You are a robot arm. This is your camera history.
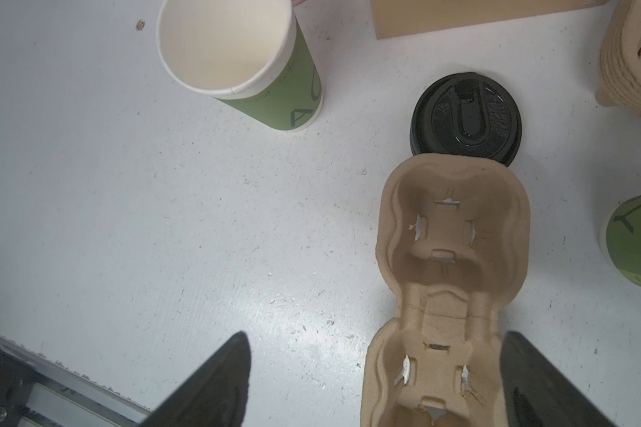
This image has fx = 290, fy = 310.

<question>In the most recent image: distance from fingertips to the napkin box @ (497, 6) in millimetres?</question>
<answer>Approx. 269 millimeters.</answer>
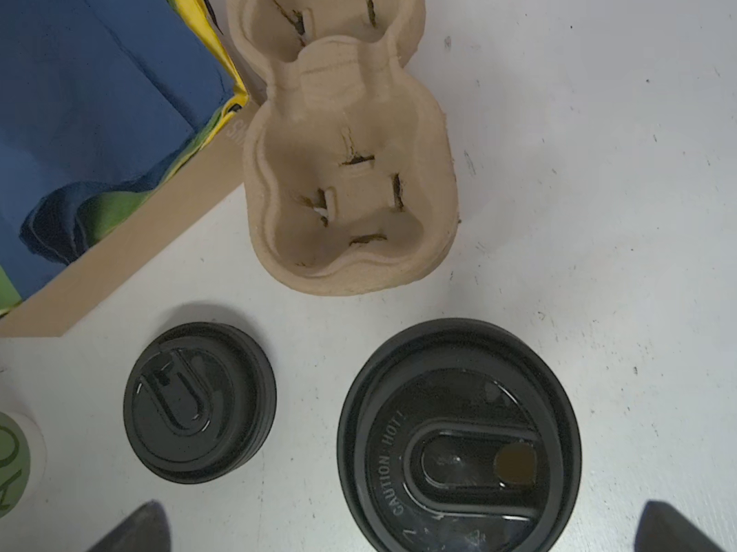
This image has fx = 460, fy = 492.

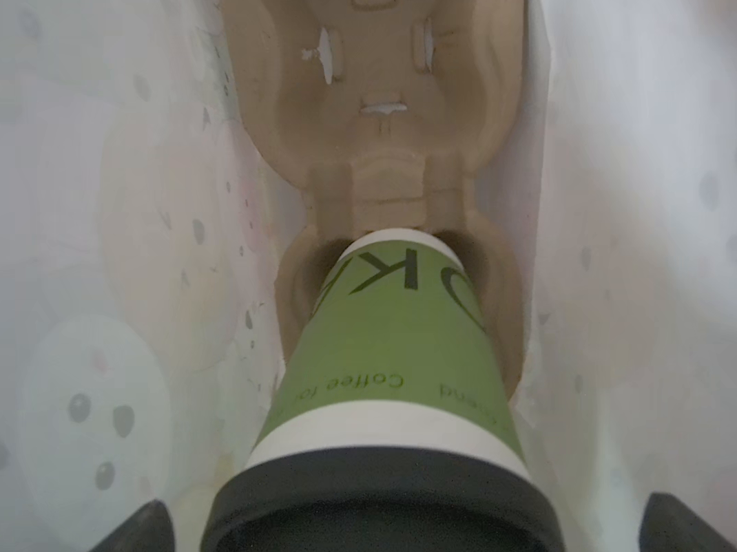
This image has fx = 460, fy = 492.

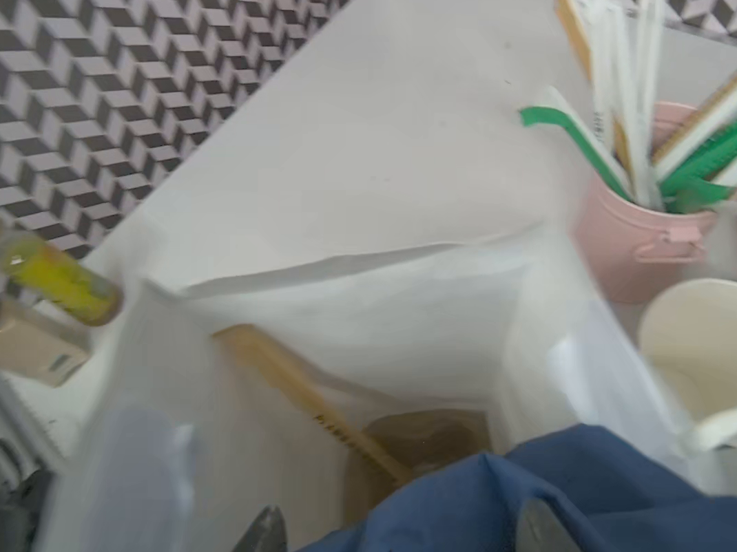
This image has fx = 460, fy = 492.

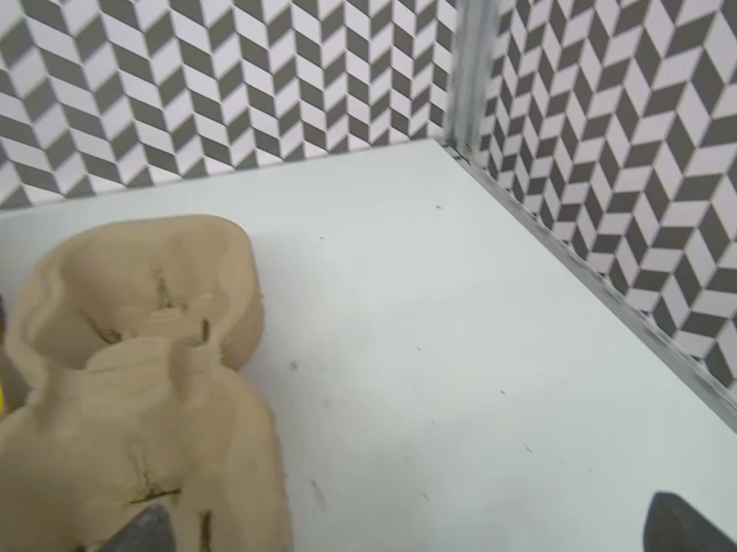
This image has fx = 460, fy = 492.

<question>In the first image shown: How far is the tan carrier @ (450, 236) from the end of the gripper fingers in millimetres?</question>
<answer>Approx. 166 millimeters.</answer>
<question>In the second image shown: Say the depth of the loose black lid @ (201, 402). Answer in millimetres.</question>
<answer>Approx. 265 millimeters.</answer>
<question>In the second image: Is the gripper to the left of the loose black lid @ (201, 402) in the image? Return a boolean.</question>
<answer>False</answer>
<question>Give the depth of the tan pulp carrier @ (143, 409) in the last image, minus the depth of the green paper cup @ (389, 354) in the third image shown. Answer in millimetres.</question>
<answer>69 millimeters.</answer>
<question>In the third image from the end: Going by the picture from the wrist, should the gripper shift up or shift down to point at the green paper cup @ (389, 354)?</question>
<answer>Up.</answer>
